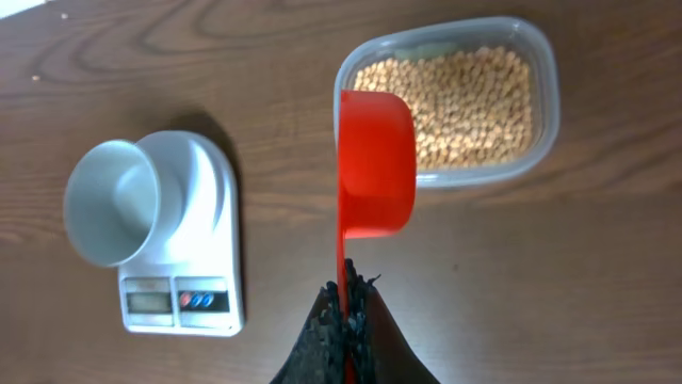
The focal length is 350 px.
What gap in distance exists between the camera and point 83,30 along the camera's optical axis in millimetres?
478

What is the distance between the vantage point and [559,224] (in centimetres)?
28.9

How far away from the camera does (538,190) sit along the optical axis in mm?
296

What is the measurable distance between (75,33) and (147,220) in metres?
0.322

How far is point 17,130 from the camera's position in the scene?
502 millimetres

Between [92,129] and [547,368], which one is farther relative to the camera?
[92,129]

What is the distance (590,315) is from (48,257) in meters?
0.622

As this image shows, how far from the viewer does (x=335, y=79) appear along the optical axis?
358 mm

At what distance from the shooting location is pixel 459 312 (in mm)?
305

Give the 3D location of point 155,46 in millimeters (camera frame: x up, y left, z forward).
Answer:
(182, 232, 435)

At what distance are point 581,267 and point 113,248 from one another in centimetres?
42.8

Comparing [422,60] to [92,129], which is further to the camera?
[92,129]

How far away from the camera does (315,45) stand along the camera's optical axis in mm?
368

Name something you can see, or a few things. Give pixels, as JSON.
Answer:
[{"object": "red scoop", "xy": [375, 160]}]

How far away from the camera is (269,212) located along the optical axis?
0.367 metres

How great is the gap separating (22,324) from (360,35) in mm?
574

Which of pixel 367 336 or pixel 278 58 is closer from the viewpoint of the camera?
pixel 367 336

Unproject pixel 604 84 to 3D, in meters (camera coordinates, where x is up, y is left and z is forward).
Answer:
(0.089, -0.226, 0.290)
